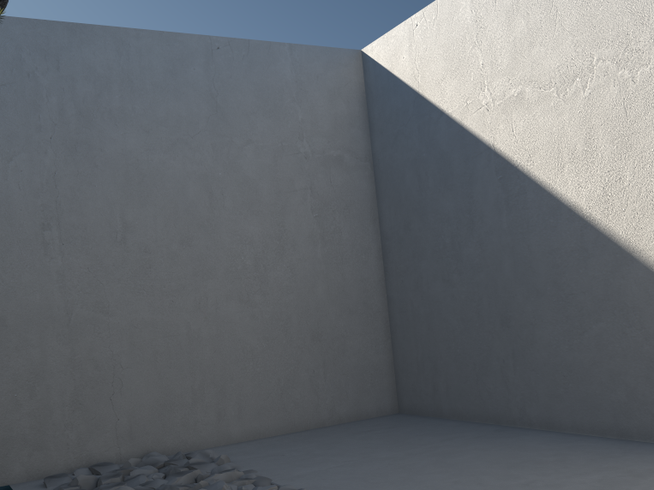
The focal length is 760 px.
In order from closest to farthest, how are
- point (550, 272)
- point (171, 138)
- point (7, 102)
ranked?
point (550, 272), point (7, 102), point (171, 138)

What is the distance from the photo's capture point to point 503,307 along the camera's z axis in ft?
15.0

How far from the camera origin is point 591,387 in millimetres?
4008

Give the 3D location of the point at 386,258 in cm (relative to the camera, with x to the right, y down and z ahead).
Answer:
(44, 10, 565)

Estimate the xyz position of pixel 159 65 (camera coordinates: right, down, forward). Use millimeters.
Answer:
(-1096, -1175, 5026)

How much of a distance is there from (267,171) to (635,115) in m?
2.49

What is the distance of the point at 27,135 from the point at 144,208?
0.81 metres

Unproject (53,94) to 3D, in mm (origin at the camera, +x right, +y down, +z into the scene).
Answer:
(-1669, -917, 4670)

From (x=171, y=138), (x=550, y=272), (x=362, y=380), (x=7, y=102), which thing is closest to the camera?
(x=550, y=272)

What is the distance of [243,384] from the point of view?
5.03 meters

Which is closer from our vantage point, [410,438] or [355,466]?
[355,466]

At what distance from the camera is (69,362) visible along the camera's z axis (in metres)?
4.50

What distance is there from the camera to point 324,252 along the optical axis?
5.45 meters

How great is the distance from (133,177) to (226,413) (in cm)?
164

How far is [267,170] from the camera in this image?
5311mm

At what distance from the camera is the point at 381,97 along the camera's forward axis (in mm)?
5625

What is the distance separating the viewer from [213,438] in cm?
488

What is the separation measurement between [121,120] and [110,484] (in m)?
2.28

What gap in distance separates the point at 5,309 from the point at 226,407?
1.50 metres

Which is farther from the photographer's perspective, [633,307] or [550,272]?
[550,272]

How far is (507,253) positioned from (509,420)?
1016 mm

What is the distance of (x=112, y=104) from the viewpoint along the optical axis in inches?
191

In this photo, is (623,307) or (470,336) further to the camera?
(470,336)
